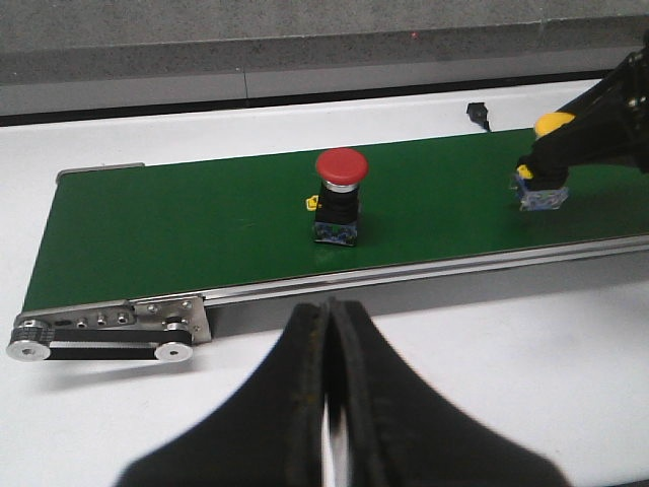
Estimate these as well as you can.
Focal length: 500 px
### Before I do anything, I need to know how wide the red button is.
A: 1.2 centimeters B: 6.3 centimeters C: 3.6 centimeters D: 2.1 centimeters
C

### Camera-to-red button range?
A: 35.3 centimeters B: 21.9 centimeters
A

